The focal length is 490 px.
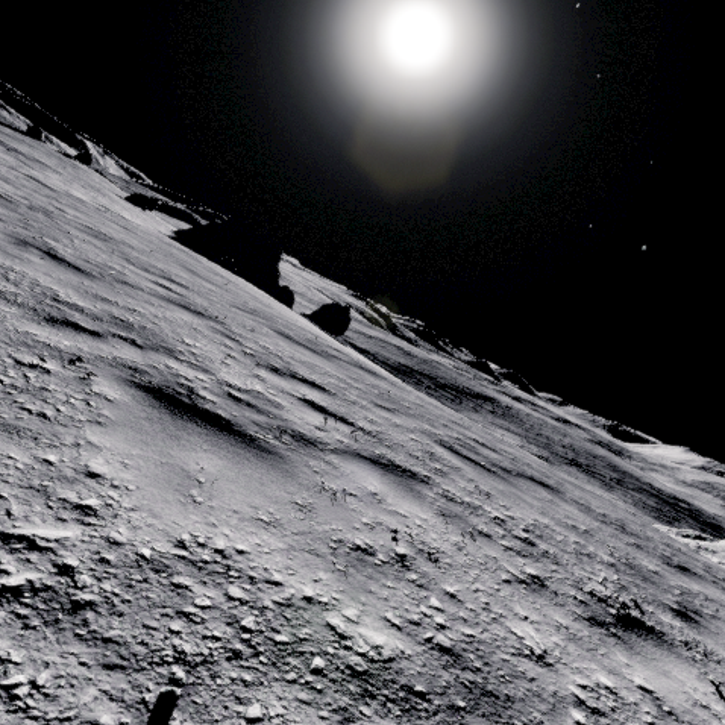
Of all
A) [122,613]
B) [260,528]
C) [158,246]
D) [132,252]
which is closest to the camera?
[122,613]

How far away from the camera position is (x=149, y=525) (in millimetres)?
1933

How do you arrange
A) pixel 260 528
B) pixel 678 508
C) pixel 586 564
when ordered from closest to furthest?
pixel 260 528, pixel 586 564, pixel 678 508

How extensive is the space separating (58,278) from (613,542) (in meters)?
7.03

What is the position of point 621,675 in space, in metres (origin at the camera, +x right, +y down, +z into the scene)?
(1.43, 1.73, 2.56)

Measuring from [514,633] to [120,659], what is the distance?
1.94m

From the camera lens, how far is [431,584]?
2.53 m

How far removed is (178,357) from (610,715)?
396 cm

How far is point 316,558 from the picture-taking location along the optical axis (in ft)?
7.40

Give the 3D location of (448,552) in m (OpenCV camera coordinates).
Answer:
(0.55, 1.23, 3.05)

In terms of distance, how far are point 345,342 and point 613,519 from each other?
5452 centimetres

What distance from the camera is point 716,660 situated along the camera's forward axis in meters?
3.56

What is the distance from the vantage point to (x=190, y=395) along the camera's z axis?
3.60 m

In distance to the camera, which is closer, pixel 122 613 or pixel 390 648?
pixel 122 613

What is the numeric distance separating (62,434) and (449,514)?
9.01 feet

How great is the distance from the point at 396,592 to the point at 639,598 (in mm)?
3100

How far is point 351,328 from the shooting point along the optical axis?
77.3 metres

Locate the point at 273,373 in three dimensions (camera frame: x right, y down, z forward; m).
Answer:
(-1.02, 0.15, 5.62)

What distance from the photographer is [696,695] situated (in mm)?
2787

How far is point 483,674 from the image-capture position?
1988 mm

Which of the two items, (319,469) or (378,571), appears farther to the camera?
(319,469)

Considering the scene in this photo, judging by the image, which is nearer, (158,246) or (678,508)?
(158,246)

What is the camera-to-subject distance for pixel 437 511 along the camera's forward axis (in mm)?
3741
